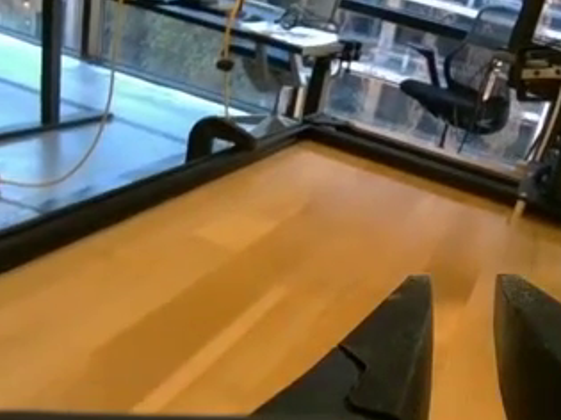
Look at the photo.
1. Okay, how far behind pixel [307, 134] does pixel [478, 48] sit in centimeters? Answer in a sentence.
The difference in camera distance, pixel [478, 48] minus pixel [307, 134], is 217 centimeters.
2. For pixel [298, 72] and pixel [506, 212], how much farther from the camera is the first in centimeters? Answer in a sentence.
Along the viewing axis, pixel [298, 72] lies beyond pixel [506, 212] by 199 centimeters.
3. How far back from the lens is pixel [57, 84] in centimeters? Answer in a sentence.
The z-distance from the camera to pixel [57, 84] is 303 centimeters.
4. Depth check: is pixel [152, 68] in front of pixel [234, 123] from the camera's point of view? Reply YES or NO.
NO
